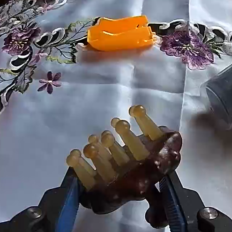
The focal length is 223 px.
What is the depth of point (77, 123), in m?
0.190
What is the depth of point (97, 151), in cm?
11.6
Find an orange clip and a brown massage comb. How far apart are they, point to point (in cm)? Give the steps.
Orange clip: at (120, 32), depth ≈ 21.5 cm
Brown massage comb: at (125, 166), depth ≈ 10.7 cm
Gap across the image ≈ 10.7 cm
Depth gap = 21.5 − 10.7 = 10.8 cm
Distance = √(gap across the image² + depth gap²) = √(10.7² + 10.8²) = 15.2 cm
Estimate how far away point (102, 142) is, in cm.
12.0
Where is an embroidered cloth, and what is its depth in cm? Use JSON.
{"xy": [122, 75], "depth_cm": 21.1}
